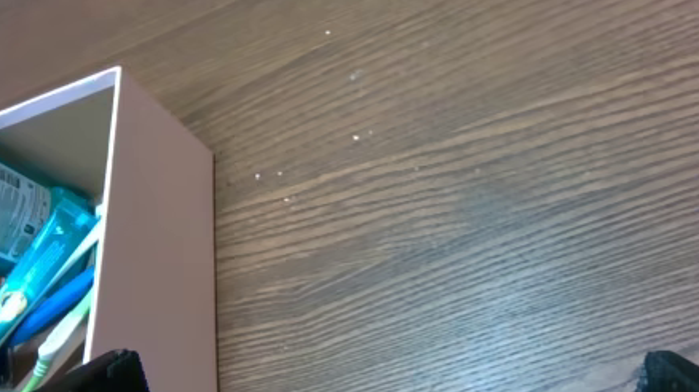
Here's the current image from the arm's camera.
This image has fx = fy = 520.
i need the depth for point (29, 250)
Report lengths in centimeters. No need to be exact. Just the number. 34
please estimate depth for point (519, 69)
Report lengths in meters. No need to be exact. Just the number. 0.34
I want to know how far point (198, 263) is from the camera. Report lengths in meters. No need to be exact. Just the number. 0.33
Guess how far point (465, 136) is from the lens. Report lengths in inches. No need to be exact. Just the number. 13
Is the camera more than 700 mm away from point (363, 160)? no
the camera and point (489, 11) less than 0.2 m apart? no
